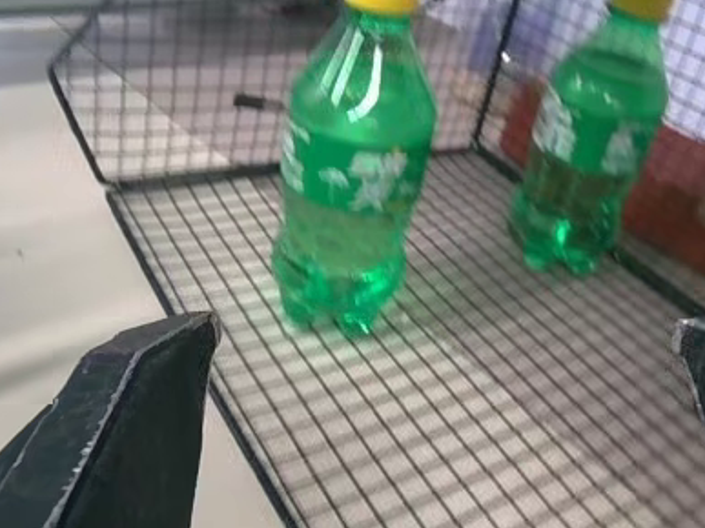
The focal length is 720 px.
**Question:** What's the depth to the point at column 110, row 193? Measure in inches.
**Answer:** Approximately 15.5 in.

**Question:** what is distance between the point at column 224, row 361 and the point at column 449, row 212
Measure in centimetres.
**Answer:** It's about 18.5 cm.

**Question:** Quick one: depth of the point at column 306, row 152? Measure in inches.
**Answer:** I'd estimate 11.1 in.

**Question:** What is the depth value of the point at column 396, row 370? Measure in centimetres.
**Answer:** Estimated at 31.5 cm.

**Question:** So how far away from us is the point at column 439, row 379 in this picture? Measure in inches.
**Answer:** About 12.3 in from the camera.

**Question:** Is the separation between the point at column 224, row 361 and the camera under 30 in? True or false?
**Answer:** true

